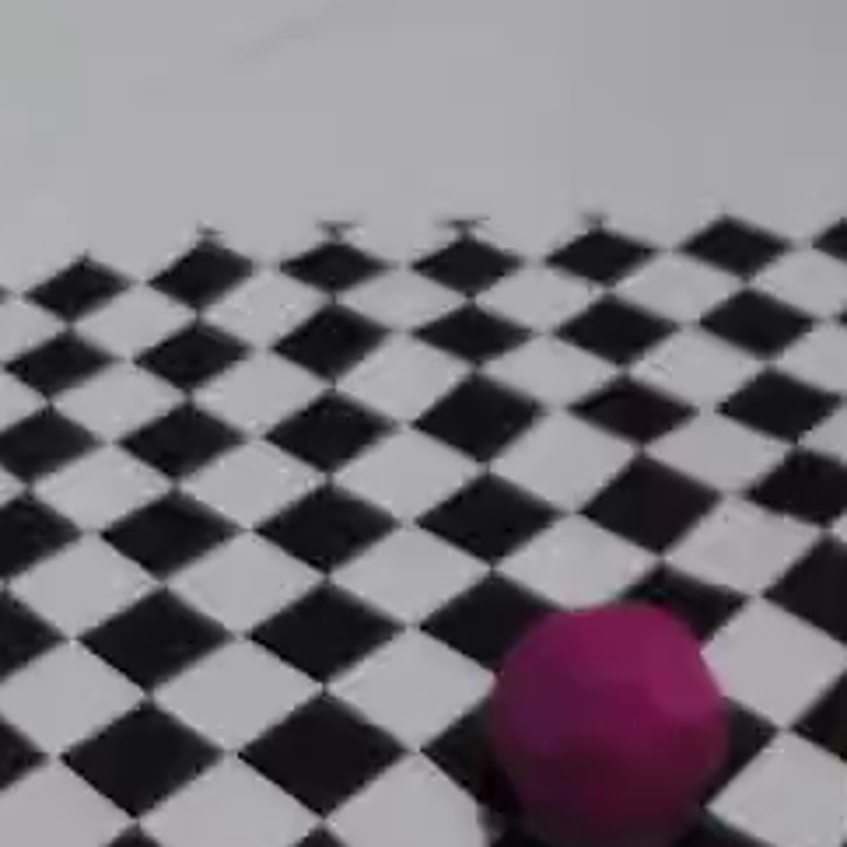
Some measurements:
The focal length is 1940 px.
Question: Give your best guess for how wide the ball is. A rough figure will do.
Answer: 0.03 metres

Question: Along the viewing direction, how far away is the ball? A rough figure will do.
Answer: 0.26 metres

